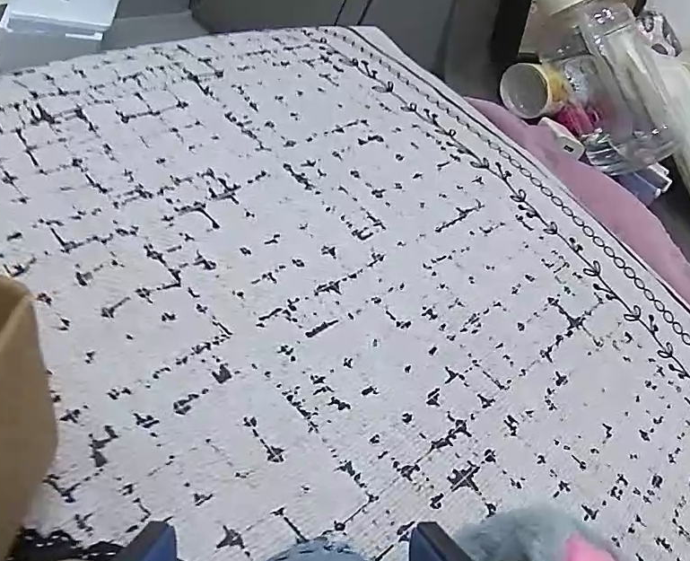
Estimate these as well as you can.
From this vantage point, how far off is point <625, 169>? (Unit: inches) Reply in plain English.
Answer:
The depth of point <625, 169> is 25.6 in.
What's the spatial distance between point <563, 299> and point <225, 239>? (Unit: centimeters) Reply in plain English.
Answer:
distance from point <563, 299> to point <225, 239> is roughly 20.8 cm
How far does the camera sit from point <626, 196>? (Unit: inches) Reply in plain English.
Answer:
Relative to the camera, point <626, 196> sits at a depth of 23.2 in.
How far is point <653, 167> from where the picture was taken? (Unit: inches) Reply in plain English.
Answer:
The camera is separated from point <653, 167> by 25.8 in.
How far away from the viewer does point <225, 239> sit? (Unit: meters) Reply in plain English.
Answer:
The z-distance from the camera to point <225, 239> is 0.339 m.
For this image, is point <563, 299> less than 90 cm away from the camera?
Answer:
yes
